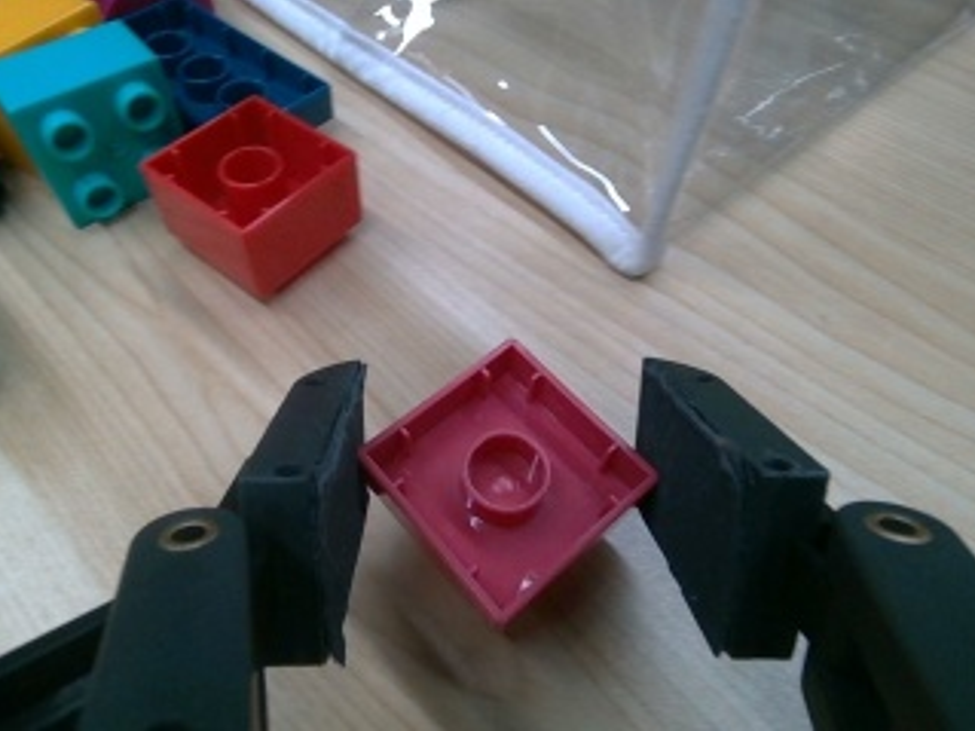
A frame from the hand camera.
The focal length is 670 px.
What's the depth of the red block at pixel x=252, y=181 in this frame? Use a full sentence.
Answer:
The camera sees the red block at pixel x=252, y=181 at a depth of 14.2 cm.
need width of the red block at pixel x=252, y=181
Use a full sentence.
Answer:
The true width of the red block at pixel x=252, y=181 is 3.7 cm.
